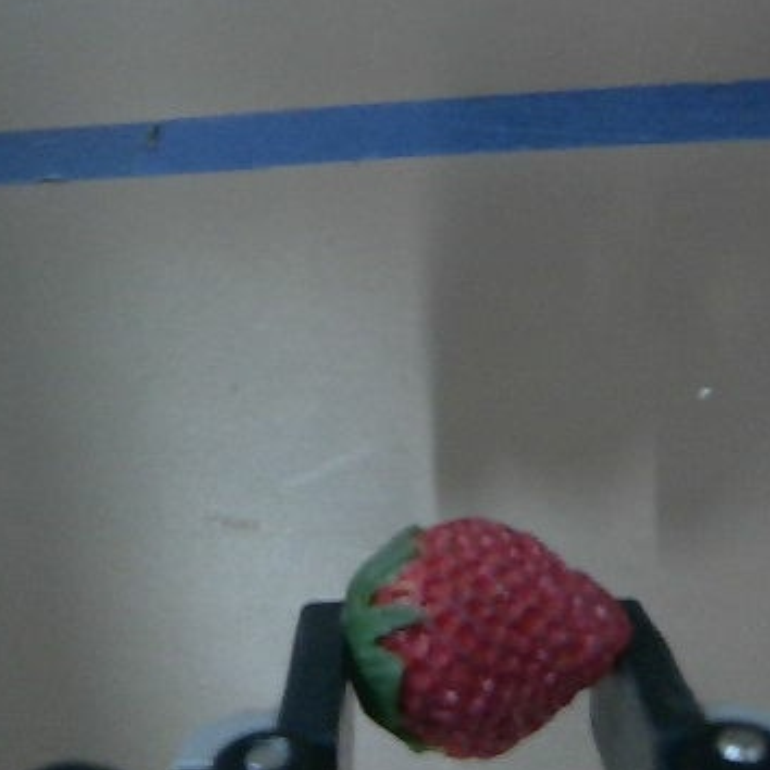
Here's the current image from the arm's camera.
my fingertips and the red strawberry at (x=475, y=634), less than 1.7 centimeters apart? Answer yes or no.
No
